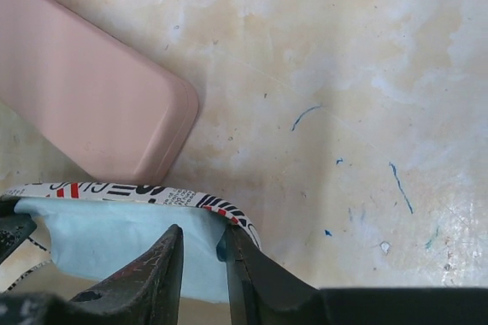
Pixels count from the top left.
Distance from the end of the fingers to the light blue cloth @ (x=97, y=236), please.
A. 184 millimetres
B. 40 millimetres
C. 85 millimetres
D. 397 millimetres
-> C. 85 millimetres
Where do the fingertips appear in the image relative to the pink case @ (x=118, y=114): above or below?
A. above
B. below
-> B. below
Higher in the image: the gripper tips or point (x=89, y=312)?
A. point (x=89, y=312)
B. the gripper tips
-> B. the gripper tips
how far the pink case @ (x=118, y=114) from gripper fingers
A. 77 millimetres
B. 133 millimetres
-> A. 77 millimetres
